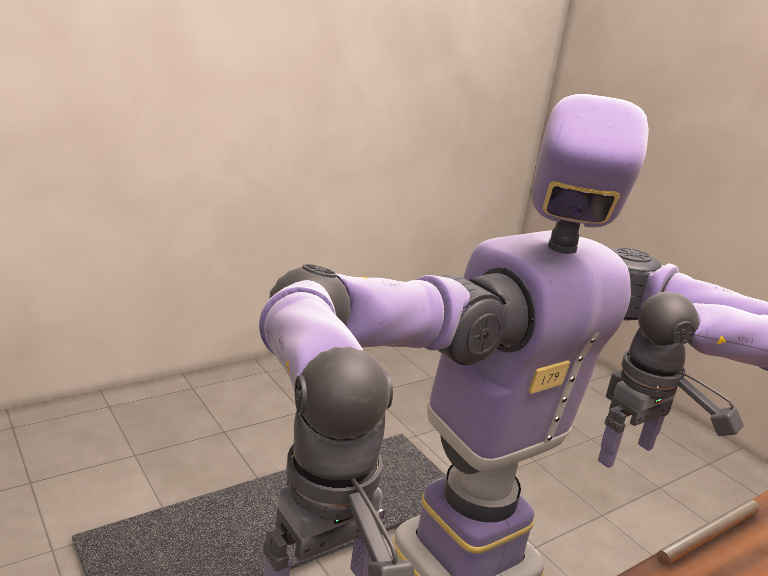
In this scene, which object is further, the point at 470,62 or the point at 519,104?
the point at 519,104

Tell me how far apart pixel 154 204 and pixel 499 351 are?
176.8 cm

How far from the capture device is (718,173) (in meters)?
2.635

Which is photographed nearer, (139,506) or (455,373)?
(455,373)

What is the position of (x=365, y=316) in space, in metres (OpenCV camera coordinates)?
(-0.019, 0.029, 0.723)

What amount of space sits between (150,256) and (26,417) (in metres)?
0.668

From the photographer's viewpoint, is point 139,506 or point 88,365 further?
point 88,365

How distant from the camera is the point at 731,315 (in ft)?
2.643

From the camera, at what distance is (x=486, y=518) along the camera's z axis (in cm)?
109.2

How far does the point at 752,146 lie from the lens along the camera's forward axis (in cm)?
251.9

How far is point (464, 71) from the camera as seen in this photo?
2910 mm

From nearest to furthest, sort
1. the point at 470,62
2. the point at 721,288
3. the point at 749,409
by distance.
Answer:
the point at 721,288, the point at 749,409, the point at 470,62

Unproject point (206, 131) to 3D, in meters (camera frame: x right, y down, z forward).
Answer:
(-0.601, -0.529, 2.393)

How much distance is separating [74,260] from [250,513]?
100.8 cm

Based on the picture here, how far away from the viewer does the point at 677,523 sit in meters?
2.260

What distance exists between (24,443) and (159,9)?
4.648ft

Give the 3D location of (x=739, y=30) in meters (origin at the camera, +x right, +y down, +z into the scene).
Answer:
(1.257, -0.910, 2.501)

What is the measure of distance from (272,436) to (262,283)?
2.084 ft

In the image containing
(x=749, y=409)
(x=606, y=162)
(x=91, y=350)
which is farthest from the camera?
(x=749, y=409)

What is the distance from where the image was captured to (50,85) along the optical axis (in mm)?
2072

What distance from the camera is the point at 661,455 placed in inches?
102.27

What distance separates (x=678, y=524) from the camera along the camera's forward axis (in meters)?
2.257

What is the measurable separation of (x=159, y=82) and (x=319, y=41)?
588 millimetres
